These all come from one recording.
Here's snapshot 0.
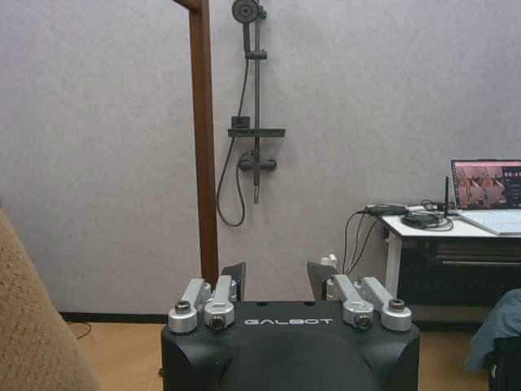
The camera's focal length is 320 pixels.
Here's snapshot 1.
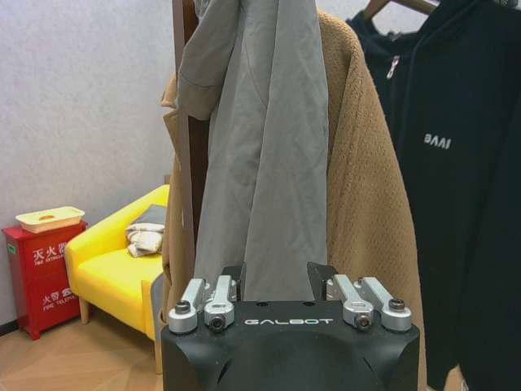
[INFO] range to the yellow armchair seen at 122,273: 1.61 m.
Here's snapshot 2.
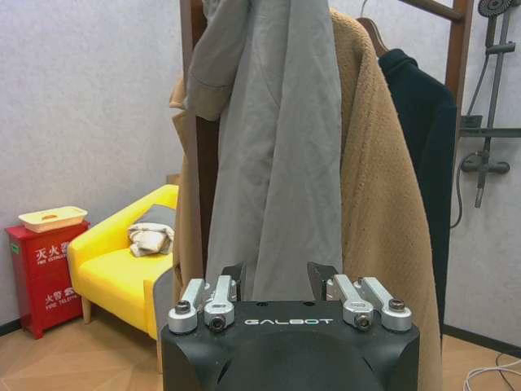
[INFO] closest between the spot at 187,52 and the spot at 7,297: The spot at 187,52.
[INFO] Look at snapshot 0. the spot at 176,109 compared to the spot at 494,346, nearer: The spot at 494,346.
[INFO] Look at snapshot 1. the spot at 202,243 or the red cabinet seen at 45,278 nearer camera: The spot at 202,243.
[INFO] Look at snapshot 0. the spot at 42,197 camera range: 1.80 m.
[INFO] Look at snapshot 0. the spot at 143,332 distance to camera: 1.83 m.
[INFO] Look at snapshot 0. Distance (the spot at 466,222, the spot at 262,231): 0.97 m.
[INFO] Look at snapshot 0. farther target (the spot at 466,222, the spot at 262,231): The spot at 262,231.
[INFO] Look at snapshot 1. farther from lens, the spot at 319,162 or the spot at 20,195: The spot at 20,195.
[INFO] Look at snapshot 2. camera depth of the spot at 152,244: 1.80 m.
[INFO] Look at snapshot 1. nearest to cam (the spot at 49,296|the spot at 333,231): The spot at 333,231.
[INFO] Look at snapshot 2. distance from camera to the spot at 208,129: 0.44 m.
